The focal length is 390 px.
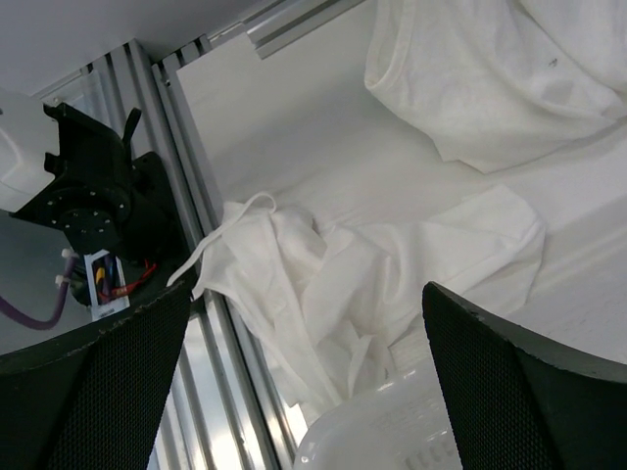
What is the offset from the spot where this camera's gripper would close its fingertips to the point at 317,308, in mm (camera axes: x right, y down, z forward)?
(7, 31, 128)

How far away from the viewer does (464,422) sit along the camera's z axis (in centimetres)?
11.1

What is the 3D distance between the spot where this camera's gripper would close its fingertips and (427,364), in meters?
0.090

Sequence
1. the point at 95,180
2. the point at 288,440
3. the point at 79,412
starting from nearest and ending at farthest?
1. the point at 79,412
2. the point at 95,180
3. the point at 288,440

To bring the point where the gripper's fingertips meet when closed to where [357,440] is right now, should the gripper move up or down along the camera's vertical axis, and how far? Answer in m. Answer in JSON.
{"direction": "down", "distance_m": 0.088}

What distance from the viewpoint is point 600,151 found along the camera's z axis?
0.310m

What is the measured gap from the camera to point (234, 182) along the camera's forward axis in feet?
1.303

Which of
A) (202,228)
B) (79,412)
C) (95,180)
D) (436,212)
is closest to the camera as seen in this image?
(79,412)

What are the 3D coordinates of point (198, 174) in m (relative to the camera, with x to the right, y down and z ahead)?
(-0.126, -0.069, 0.419)

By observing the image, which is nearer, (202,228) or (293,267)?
(293,267)

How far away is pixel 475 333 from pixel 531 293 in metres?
0.221

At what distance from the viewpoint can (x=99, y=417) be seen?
86 mm

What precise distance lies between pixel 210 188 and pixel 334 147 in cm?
13.7

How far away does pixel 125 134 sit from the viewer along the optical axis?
36.7 cm

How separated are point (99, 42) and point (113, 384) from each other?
1.851 feet

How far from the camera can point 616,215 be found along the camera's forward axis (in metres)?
0.290

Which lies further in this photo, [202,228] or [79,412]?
[202,228]

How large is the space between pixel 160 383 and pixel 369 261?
7.64 inches

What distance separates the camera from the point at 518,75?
0.278m

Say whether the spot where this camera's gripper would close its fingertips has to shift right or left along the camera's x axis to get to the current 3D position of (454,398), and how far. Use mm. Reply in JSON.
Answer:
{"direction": "right", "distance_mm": 48}

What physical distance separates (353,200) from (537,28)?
0.631ft

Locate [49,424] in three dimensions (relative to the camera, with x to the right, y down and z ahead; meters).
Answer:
(-0.049, 0.035, 0.070)

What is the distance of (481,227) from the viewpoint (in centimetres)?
30.9

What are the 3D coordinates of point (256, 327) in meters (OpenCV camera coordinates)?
(-0.048, 0.074, 0.320)

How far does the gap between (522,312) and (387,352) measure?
0.343ft

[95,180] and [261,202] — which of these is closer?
[95,180]

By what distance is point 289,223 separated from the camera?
0.323 metres
